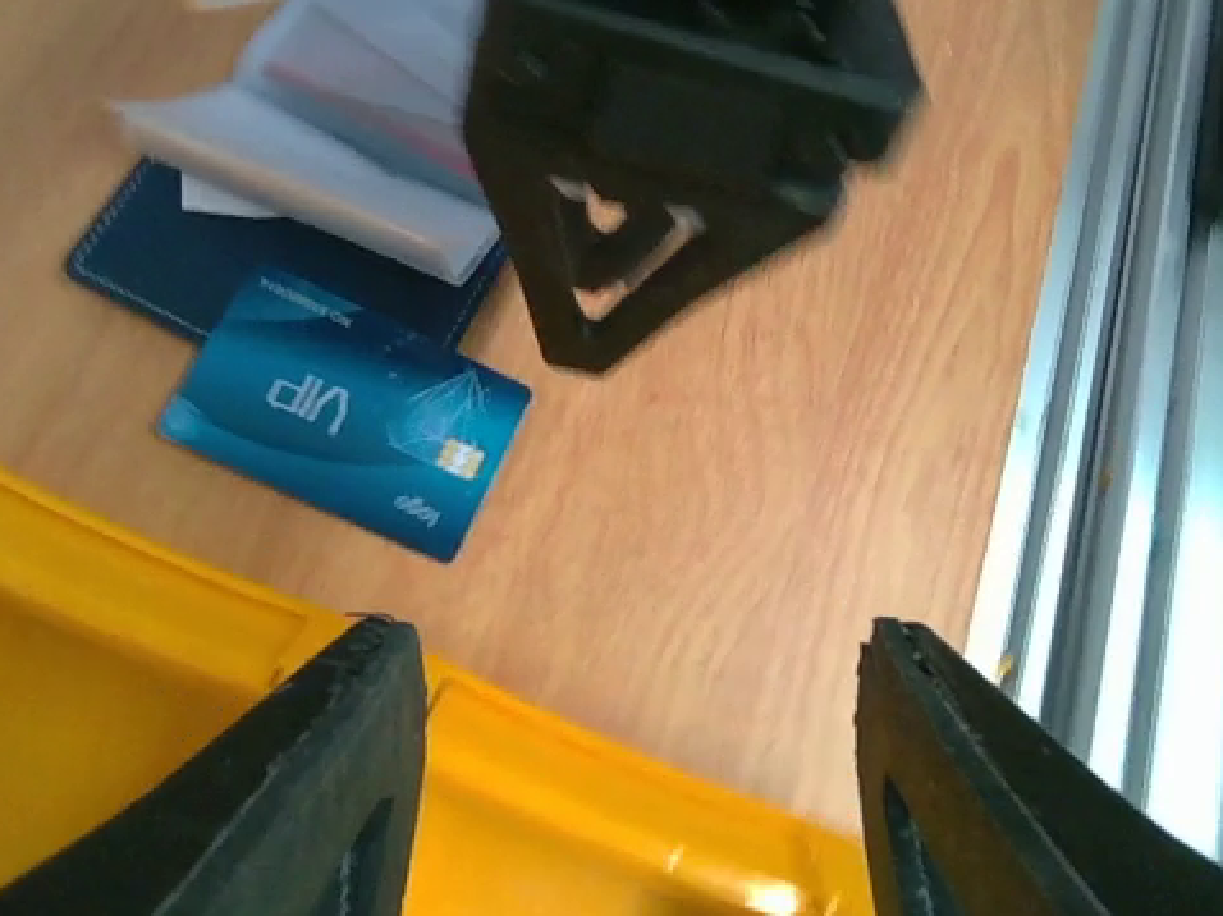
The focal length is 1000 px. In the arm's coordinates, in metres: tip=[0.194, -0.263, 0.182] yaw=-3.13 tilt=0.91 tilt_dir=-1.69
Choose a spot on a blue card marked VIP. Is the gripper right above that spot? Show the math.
Blue card marked VIP: pixel (310, 392)
Spot straight below the gripper: (539, 744)
Offset right in the image ≈ -0.064 m
Offset up in the image ≈ 0.088 m
Image right, in the arm's axes = (cos(yaw), sin(yaw)) = (cos(-3.13), sin(-3.13)) = (-1.000, -0.012)
Image up, in the arm's axes = (-sin(yaw), cos(yaw)) = (0.012, -1.000)
Move = offset right × image right + offset up × image up = -0.064 × (-1.000, -0.012) + 0.088 × (0.012, -1.000) = (0.065, -0.087) m
Target = tip + move = (0.194, -0.263) + (0.065, -0.087) = (0.259, -0.350) m
Length of the move = √(0.065² + (-0.087)²) = 0.109 m
Lined up (within 0.02 m)? 0.109 ≥ 0.02, so no
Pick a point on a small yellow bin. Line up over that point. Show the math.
Small yellow bin: pixel (31, 661)
Spot straight below the gripper: (539, 744)
Offset right in the image ≈ -0.119 m
Offset up in the image ≈ 0.017 m
Image right, in the arm's axes = (cos(yaw), sin(yaw)) = (cos(-3.13), sin(-3.13)) = (-1.000, -0.012)
Image up, in the arm's axes = (-sin(yaw), cos(yaw)) = (0.012, -1.000)
Move = offset right × image right + offset up × image up = -0.119 × (-1.000, -0.012) + 0.017 × (0.012, -1.000) = (0.119, -0.016) m
Target = tip + move = (0.194, -0.263) + (0.119, -0.016) = (0.313, -0.279) m
Length of the move = √(0.119² + (-0.016)²) = 0.120 m
Lined up before the move (within 0.02 m)? 0.120 ≥ 0.02, so no
